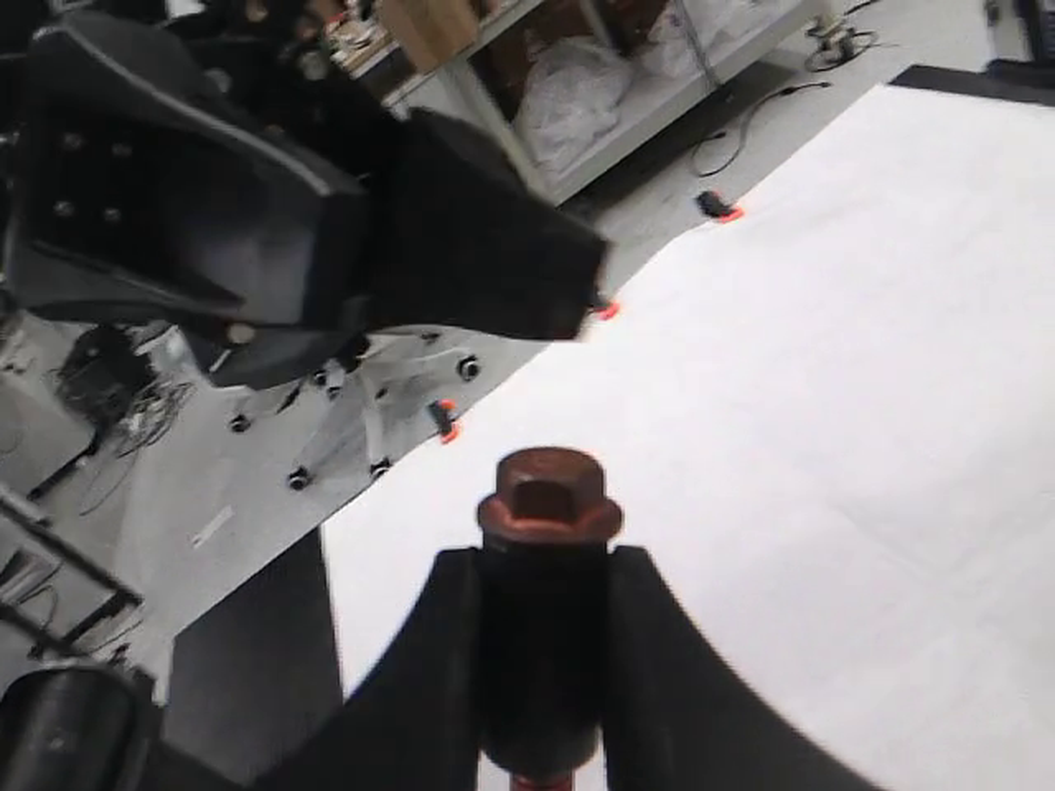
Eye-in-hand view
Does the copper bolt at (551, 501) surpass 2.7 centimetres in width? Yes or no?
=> no
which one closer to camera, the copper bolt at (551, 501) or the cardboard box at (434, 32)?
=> The copper bolt sits closer.
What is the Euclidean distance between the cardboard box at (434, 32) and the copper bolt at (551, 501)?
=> Close to 2179 millimetres.
